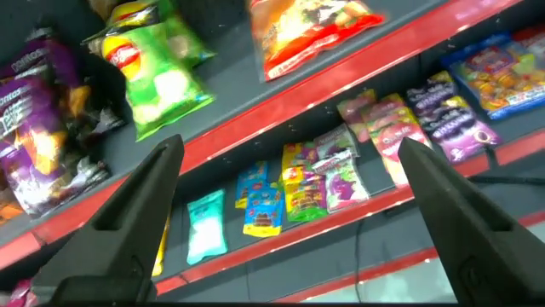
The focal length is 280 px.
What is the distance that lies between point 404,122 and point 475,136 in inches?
5.92

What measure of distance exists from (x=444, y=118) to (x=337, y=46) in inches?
17.79

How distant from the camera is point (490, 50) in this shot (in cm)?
70.1

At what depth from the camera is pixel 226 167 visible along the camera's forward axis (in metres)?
0.937

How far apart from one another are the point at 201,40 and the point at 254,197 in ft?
1.426

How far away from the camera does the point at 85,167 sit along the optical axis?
0.495m

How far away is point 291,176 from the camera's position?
80.2 centimetres

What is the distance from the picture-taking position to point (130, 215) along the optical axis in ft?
0.271

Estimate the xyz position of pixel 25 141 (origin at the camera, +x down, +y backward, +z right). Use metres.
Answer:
(-0.031, -0.462, -0.405)

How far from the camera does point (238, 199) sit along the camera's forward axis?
85.8 centimetres

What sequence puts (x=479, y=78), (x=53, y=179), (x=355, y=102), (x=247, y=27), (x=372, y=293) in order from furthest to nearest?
(x=372, y=293) > (x=355, y=102) > (x=479, y=78) > (x=247, y=27) > (x=53, y=179)

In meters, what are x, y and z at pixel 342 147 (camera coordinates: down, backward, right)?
(-0.034, -0.783, 0.197)

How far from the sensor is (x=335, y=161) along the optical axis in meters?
0.749

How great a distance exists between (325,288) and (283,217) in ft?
1.413

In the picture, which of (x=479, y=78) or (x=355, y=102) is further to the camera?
(x=355, y=102)

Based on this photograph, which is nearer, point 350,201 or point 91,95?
point 91,95

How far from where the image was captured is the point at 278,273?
109.1 cm

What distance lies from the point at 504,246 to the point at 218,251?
2.644ft

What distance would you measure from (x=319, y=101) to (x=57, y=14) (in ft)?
1.811

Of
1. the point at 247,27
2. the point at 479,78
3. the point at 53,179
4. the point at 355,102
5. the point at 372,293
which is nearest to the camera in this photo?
the point at 53,179

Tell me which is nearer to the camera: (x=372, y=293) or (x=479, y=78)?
(x=479, y=78)

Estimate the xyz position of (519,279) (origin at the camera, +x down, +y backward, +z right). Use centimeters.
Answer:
(2.8, -6.7, 5.8)

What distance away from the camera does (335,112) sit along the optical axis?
843mm
